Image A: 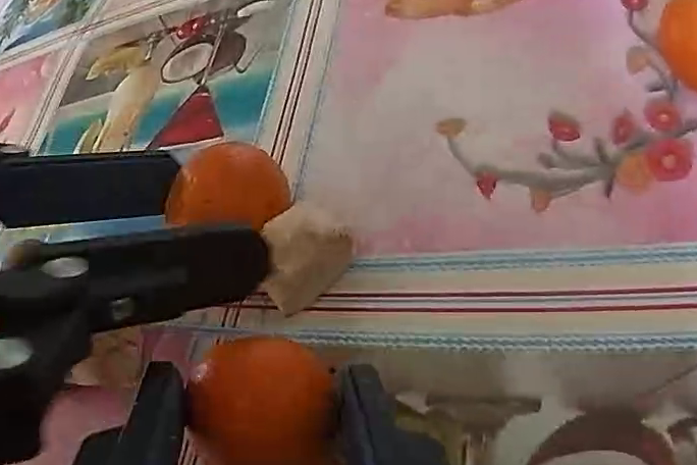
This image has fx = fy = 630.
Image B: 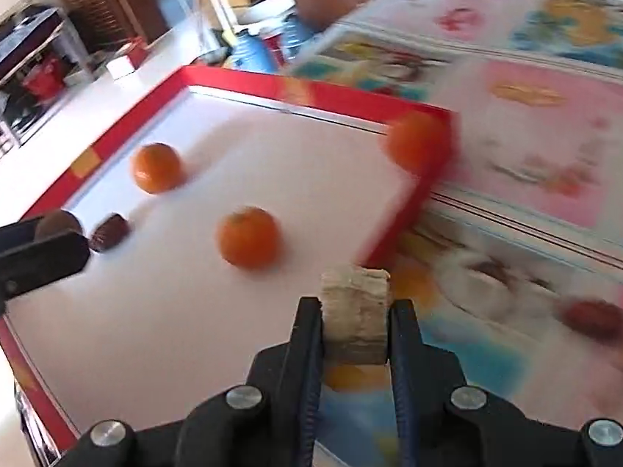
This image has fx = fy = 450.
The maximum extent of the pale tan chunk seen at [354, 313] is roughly 2.7cm.
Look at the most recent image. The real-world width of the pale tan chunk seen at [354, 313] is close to 1.7cm.
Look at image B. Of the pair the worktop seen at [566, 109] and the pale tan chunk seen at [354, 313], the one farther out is the worktop.
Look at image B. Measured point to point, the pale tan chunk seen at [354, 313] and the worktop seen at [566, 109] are 21.9cm apart.
